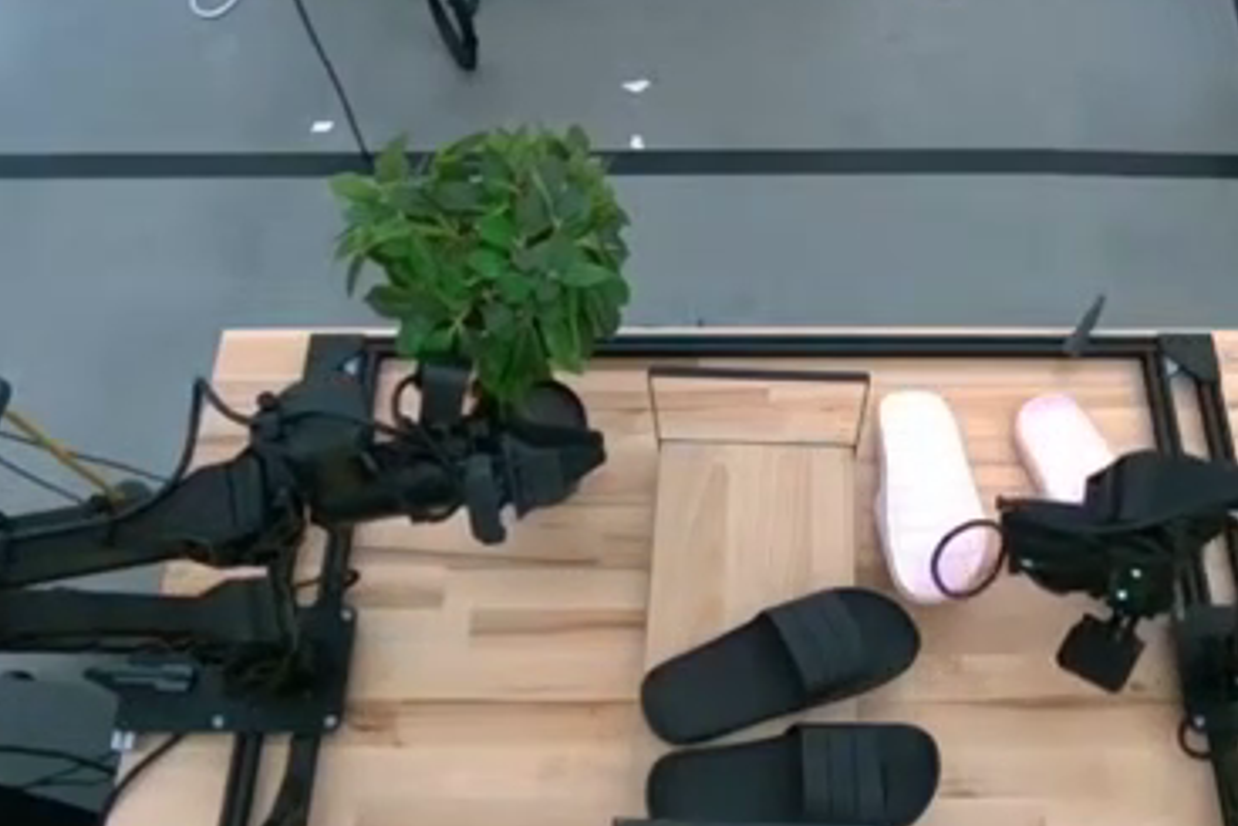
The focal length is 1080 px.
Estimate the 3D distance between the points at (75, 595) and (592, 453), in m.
0.414
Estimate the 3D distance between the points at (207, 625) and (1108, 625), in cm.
75.9
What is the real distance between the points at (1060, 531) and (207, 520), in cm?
62.9
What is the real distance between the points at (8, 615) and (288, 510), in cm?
24.3
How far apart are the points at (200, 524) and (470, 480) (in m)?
0.197
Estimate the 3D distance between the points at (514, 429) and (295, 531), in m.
0.172
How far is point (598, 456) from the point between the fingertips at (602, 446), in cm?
2.3
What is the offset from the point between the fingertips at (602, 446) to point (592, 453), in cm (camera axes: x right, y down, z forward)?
-0.4, 0.6, -2.5
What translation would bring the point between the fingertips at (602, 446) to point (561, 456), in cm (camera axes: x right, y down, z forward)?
-2.4, 0.9, -3.5
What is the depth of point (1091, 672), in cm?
92.0
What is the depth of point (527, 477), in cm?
77.5
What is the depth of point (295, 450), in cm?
68.5
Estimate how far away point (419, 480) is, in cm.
76.5
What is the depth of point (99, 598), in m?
0.829
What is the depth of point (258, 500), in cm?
74.7
